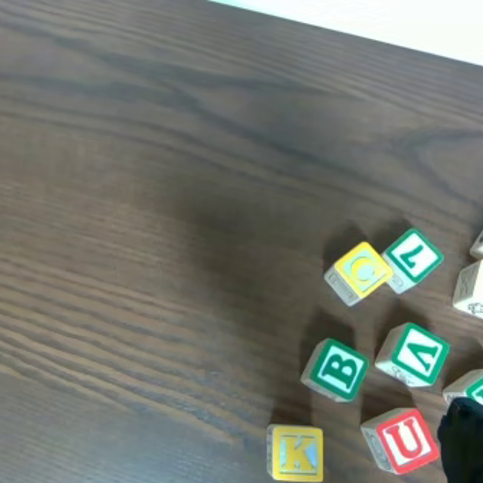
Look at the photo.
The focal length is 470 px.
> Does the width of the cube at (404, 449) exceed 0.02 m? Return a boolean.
True
